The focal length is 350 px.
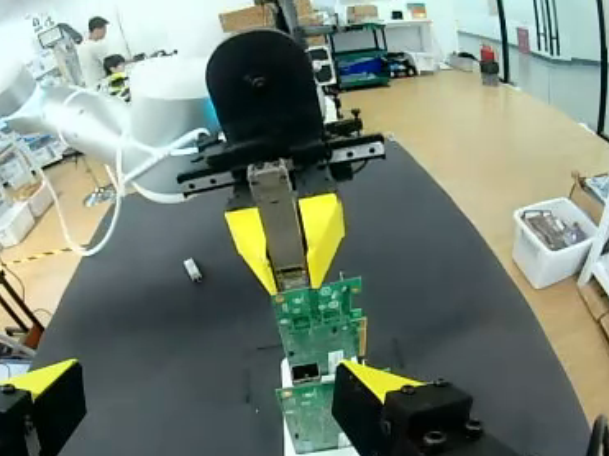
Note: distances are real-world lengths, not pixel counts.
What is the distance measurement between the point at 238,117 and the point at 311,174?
66 millimetres

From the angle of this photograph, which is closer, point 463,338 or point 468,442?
point 468,442

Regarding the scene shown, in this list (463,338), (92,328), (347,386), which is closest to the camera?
(347,386)

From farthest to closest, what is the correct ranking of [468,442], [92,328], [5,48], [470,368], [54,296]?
[5,48] → [54,296] → [92,328] → [470,368] → [468,442]

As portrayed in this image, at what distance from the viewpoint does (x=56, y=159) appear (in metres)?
3.753

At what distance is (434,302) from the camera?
38.5cm

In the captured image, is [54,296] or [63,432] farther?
[54,296]

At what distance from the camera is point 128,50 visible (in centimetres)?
331.4

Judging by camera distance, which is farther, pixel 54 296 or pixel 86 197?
pixel 86 197

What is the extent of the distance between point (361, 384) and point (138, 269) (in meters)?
0.522

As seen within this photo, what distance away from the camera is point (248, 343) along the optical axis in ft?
1.248

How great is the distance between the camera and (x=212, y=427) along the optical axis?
29.5 centimetres

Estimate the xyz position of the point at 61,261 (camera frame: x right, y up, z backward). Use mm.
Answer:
(-1618, -217, -1916)

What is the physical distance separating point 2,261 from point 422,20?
543.7 centimetres

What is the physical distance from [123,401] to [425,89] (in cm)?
388.6

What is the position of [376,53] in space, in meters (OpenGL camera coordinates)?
(0.958, 2.062, -3.733)

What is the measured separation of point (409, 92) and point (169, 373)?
12.135 ft

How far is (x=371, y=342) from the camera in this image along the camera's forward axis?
35.9 centimetres

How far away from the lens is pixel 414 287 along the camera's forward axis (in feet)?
1.344

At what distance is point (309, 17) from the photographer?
316.5 centimetres

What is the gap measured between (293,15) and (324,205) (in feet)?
8.187

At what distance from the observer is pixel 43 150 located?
3.592 meters

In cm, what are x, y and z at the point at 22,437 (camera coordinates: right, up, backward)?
(-5.8, -4.6, -4.5)
